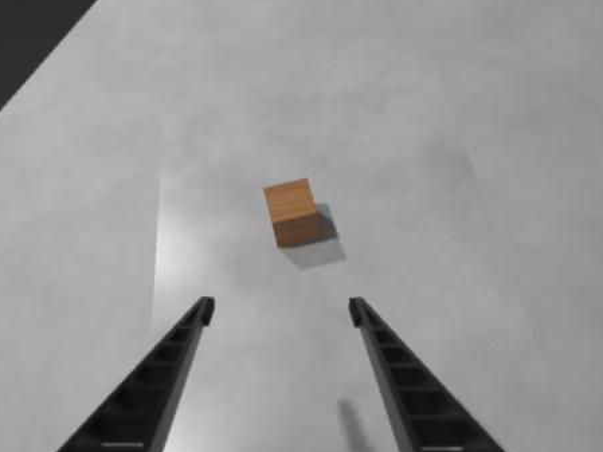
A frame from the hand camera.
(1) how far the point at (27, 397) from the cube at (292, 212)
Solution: Taking depth into account, the point at (27, 397) and the cube at (292, 212) are 189 millimeters apart.
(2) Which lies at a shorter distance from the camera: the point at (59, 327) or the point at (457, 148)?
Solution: Of the point at (59, 327) and the point at (457, 148), the one in front from the camera's view is the point at (59, 327).
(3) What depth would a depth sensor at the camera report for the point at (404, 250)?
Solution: The camera sees the point at (404, 250) at a depth of 302 millimeters.
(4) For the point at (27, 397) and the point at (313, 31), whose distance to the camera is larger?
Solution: For the point at (27, 397) versus the point at (313, 31), the deeper object is the point at (313, 31).
